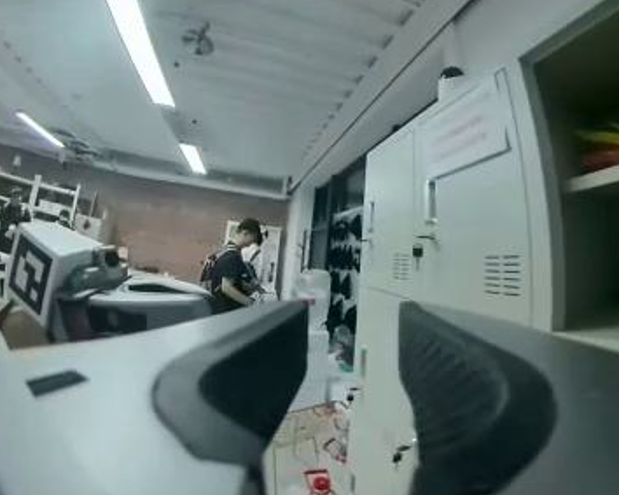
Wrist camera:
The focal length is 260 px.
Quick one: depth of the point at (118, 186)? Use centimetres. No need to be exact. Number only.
452

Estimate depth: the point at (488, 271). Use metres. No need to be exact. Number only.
0.37

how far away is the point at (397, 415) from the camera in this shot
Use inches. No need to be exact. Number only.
23

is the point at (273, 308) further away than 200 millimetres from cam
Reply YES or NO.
NO.

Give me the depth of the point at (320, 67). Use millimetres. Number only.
1752

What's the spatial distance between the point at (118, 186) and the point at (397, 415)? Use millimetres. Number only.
5679

